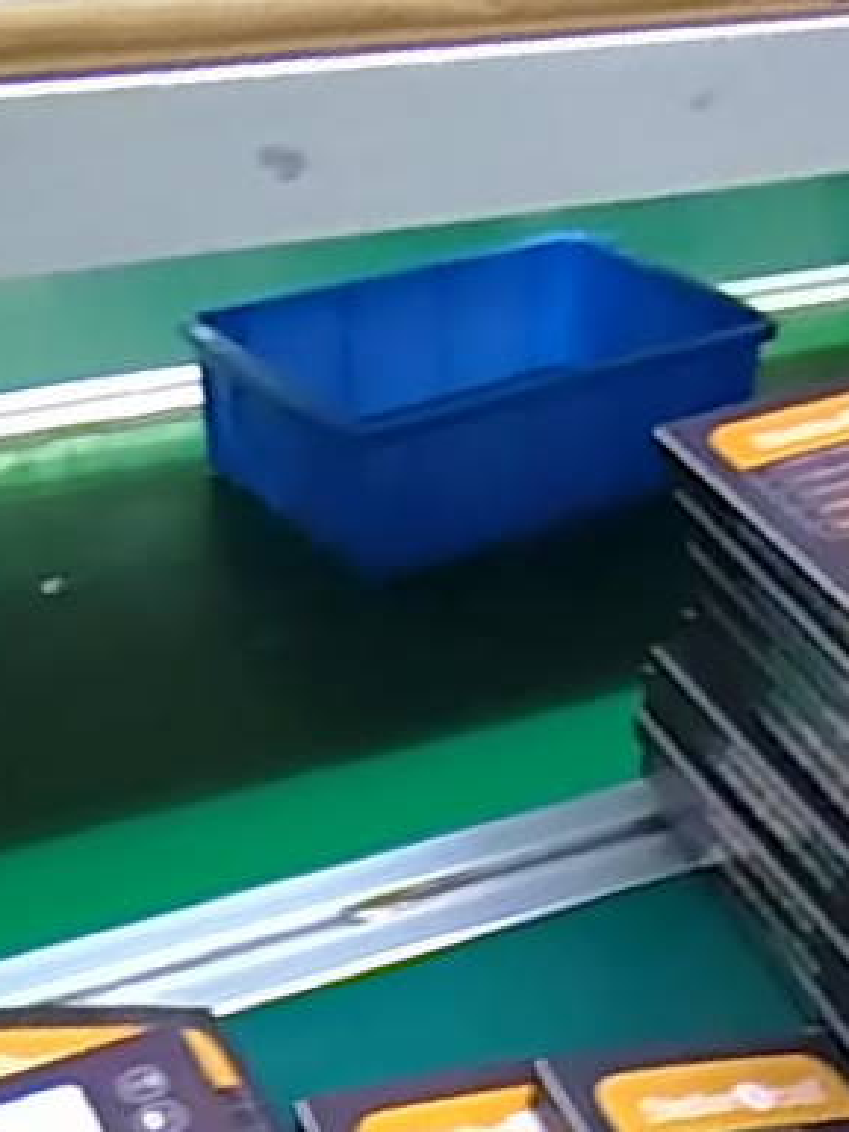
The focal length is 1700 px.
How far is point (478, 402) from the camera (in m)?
0.630
